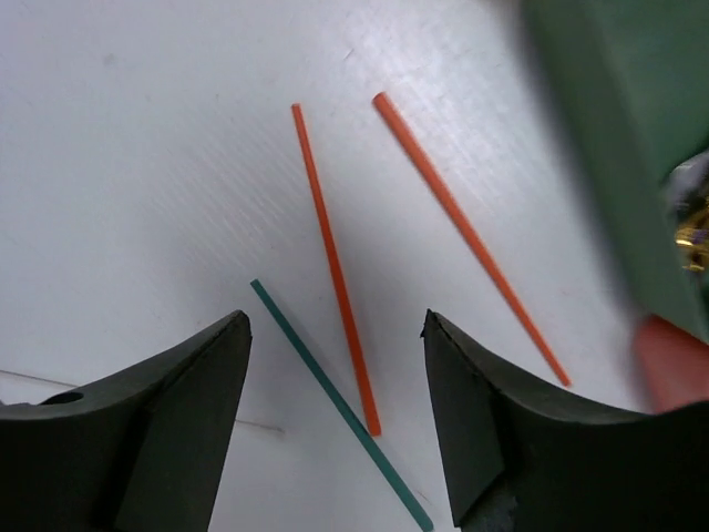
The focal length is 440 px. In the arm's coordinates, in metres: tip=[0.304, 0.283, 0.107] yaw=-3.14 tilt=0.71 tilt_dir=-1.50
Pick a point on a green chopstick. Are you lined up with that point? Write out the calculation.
Green chopstick: pixel (338, 403)
Where the gripper would land if lowered vertically: (352, 273)
Gap right in the image ≈ -0.007 m
Gap up in the image ≈ -0.078 m
Image right, in the arm's axes = (cos(yaw), sin(yaw)) = (cos(-3.14), sin(-3.14)) = (-1.000, -0.002)
Image up, in the arm's axes = (-sin(yaw), cos(yaw)) = (0.002, -1.000)
Move = gap right × image right + gap up × image up = -0.007 × (-1.000, -0.002) + (-0.078) × (0.002, -1.000) = (0.007, 0.078) m
Target = tip + move = (0.304, 0.283) + (0.007, 0.078) = (0.311, 0.361) m
Distance to move = √(0.007² + 0.078²) = 0.078 m
Lined up (within 0.02 m)? 0.078 ≥ 0.02, so no
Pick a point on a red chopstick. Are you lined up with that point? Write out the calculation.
Red chopstick: pixel (332, 266)
Where the gripper would land if lowered vertically: (352, 273)
Gap right in the image ≈ -0.011 m
Gap up in the image ≈ 0.004 m
Image right, in the arm's axes = (cos(yaw), sin(yaw)) = (cos(-3.14), sin(-3.14)) = (-1.000, -0.002)
Image up, in the arm's axes = (-sin(yaw), cos(yaw)) = (0.002, -1.000)
Move = gap right × image right + gap up × image up = -0.011 × (-1.000, -0.002) + 0.004 × (0.002, -1.000) = (0.011, -0.004) m
Target = tip + move = (0.304, 0.283) + (0.011, -0.004) = (0.315, 0.279) m
Distance to move = √(0.011² + (-0.004)²) = 0.012 m
Lined up (within 0.02 m)? 0.012 < 0.02, so yes
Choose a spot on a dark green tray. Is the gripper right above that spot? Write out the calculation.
Dark green tray: pixel (622, 143)
Where the gripper would land if lowered vertically: (352, 273)
Gap right in the image ≈ 0.112 m
Gap up in the image ≈ 0.065 m
Image right, in the arm's axes = (cos(yaw), sin(yaw)) = (cos(-3.14), sin(-3.14)) = (-1.000, -0.002)
Image up, in the arm's axes = (-sin(yaw), cos(yaw)) = (0.002, -1.000)
Move = gap right × image right + gap up × image up = 0.112 × (-1.000, -0.002) + 0.065 × (0.002, -1.000) = (-0.112, -0.065) m
Target = tip + move = (0.304, 0.283) + (-0.112, -0.065) = (0.192, 0.218) m
Distance to move = √((-0.112)² + (-0.065)²) = 0.129 m
Lined up (within 0.02 m)? 0.129 ≥ 0.02, so no
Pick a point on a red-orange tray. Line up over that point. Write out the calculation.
Red-orange tray: pixel (670, 360)
Where the gripper would land if lowered vertically: (352, 273)
Gap right in the image ≈ 0.153 m
Gap up in the image ≈ -0.032 m
Image right, in the arm's axes = (cos(yaw), sin(yaw)) = (cos(-3.14), sin(-3.14)) = (-1.000, -0.002)
Image up, in the arm's axes = (-sin(yaw), cos(yaw)) = (0.002, -1.000)
Move = gap right × image right + gap up × image up = 0.153 × (-1.000, -0.002) + (-0.032) × (0.002, -1.000) = (-0.153, 0.032) m
Target = tip + move = (0.304, 0.283) + (-0.153, 0.032) = (0.151, 0.315) m
Distance to move = √((-0.153)² + 0.032²) = 0.156 m
Lined up already (within 0.02 m)? 0.156 ≥ 0.02, so no
